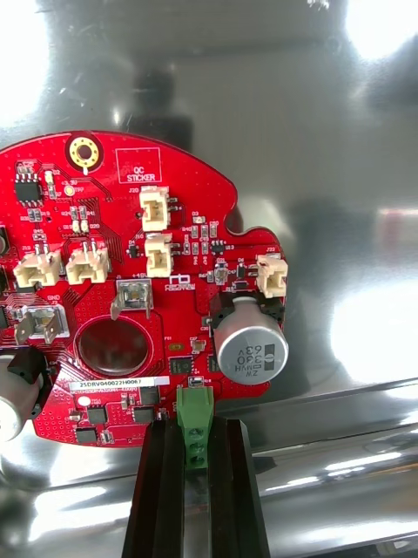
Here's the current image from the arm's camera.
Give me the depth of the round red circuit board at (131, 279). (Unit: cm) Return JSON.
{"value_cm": 9.2}

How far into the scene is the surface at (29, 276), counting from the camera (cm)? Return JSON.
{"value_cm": 8.5}

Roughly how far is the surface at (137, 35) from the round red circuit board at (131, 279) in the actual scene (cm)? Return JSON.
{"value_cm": 6.1}

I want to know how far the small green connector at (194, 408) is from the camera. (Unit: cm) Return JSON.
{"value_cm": 10.2}

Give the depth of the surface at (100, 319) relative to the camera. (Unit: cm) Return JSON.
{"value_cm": 9.7}

